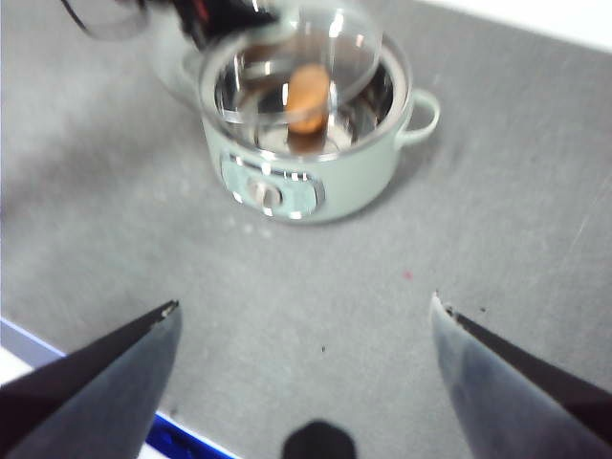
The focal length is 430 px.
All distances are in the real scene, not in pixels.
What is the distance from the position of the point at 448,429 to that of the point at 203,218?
1.199 feet

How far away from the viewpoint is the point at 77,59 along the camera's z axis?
70.1cm

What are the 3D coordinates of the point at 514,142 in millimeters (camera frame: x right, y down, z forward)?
(283, -121, 610)

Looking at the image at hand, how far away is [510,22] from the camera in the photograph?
748 millimetres

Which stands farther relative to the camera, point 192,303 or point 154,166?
point 154,166

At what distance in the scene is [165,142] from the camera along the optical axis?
61.4 cm

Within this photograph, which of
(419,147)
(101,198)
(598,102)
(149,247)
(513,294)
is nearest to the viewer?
(513,294)

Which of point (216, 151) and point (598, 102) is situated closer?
point (216, 151)

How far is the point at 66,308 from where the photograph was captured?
0.488 meters

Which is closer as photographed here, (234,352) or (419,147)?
(234,352)

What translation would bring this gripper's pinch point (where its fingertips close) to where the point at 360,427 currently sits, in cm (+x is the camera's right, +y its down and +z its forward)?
(4.5, 16.7, 30.1)

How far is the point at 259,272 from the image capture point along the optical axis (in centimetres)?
51.1

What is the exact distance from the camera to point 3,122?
631 millimetres

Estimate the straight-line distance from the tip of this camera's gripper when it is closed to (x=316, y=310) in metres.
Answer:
0.369

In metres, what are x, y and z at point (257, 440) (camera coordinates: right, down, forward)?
(-0.054, 0.206, 0.419)

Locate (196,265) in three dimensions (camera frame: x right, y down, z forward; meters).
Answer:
(-0.140, 0.045, 0.515)

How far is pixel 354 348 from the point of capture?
0.464 meters

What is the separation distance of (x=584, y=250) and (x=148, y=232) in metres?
0.532

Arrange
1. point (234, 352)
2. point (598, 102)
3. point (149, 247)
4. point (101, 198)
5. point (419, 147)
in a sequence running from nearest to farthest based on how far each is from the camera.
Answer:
point (234, 352)
point (149, 247)
point (101, 198)
point (419, 147)
point (598, 102)

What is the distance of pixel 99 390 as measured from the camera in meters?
0.086

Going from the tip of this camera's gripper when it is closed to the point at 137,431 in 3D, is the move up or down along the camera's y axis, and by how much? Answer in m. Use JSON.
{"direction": "down", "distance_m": 0.019}

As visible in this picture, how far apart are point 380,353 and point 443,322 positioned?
13.95 inches

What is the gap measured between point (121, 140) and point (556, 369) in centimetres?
63.4

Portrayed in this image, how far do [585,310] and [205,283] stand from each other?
16.98 inches

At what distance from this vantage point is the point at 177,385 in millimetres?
445

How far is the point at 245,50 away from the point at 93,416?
0.512 m

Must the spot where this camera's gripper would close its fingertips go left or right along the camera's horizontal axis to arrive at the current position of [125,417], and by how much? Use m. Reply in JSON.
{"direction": "left", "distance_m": 0.043}
